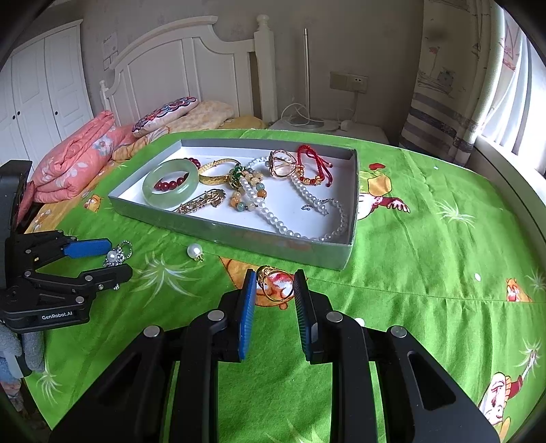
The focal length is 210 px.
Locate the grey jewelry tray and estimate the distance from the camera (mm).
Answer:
(238, 234), 163 mm

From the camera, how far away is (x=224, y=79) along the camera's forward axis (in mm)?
876

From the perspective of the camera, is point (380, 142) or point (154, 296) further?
point (380, 142)

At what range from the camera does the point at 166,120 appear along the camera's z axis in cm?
77.3

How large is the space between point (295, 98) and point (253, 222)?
0.936 m

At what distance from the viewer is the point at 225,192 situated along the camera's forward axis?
0.748ft

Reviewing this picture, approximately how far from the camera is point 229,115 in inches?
37.51

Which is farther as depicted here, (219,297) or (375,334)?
(219,297)

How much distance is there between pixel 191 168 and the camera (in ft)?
0.805

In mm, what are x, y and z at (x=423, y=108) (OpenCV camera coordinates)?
(493, -390, 483)

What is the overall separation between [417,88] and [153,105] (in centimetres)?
149.1

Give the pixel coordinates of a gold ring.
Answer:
[275,287]

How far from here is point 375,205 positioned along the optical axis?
0.213 metres

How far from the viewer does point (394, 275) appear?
147 millimetres

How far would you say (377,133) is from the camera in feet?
2.541

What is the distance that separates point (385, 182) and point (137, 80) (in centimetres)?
161.9

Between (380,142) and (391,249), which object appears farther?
(380,142)

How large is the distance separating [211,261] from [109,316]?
11.3 cm

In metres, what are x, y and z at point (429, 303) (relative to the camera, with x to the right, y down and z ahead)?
(0.121, 0.061, 0.123)
